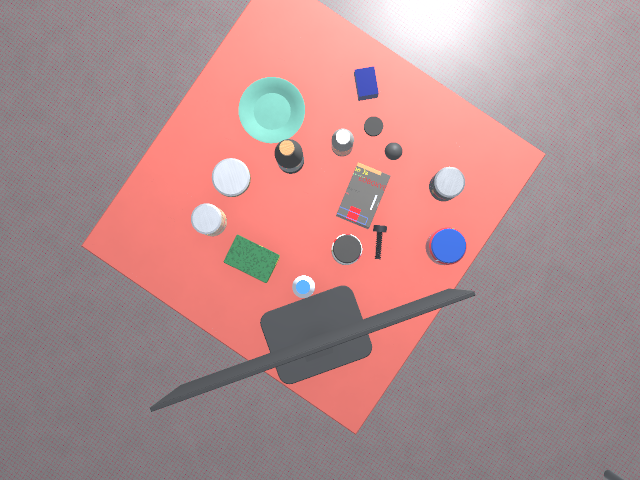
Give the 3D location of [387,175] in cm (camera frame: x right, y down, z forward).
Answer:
(14.7, -14.1, 221.4)

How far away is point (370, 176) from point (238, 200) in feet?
1.002

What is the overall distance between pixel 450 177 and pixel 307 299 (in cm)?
41.8

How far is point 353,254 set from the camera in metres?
2.124

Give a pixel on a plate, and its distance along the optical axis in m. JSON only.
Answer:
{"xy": [271, 110], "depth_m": 2.284}

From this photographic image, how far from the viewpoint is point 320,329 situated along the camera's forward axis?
7.414 ft

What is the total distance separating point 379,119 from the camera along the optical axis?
7.440 feet

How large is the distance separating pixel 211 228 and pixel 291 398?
105.2cm

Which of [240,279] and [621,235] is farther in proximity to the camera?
[621,235]

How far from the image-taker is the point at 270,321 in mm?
2261

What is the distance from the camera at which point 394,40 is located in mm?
3106

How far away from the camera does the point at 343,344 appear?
7.409 ft

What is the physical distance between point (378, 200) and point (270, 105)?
331mm

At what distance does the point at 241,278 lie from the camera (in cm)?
227.5

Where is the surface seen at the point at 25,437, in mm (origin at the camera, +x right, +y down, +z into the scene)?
(-892, 598, 3071)

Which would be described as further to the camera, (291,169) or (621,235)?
(621,235)

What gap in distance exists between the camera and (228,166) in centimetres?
224.9
